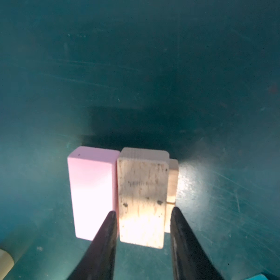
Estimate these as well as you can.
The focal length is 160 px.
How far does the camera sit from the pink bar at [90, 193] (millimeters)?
95 mm
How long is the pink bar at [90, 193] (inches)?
2.4 in
